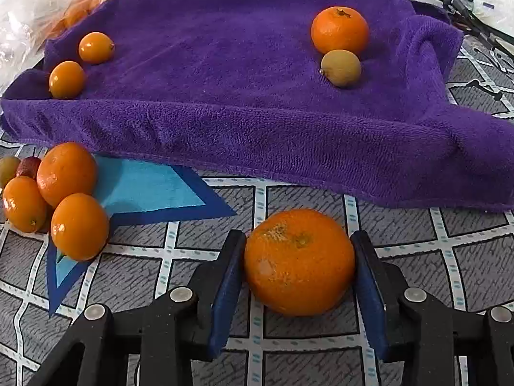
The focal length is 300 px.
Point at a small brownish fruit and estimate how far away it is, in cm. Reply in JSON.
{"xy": [340, 67], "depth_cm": 17.3}
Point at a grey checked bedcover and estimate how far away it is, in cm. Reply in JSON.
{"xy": [508, 283], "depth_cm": 10.3}
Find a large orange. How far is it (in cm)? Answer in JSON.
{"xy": [300, 262], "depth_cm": 9.2}
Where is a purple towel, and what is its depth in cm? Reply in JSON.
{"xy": [243, 86], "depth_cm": 18.7}
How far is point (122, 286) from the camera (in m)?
0.109
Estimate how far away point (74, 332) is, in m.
0.051
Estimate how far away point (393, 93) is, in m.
0.182
